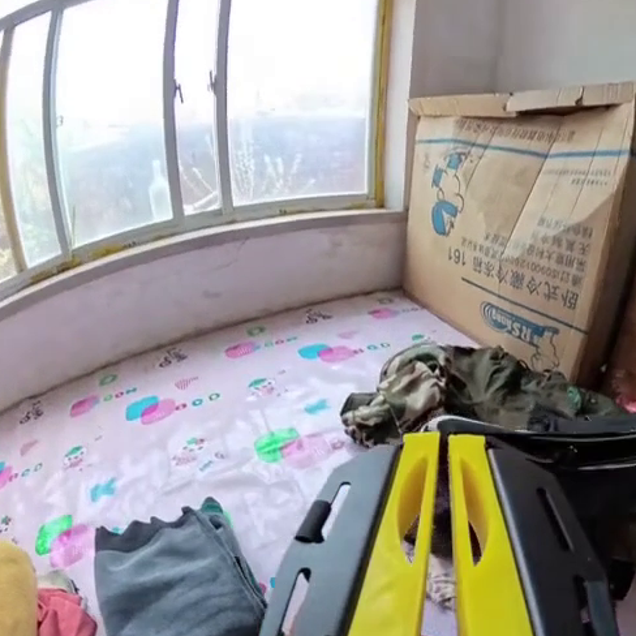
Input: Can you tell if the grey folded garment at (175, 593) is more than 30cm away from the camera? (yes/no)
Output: Yes
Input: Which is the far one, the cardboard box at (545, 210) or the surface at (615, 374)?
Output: The cardboard box at (545, 210)
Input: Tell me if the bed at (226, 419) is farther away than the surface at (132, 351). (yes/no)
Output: No
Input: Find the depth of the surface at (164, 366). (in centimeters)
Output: 171.2cm
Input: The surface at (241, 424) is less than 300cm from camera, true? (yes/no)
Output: Yes
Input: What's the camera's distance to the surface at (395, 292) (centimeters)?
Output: 225.6cm
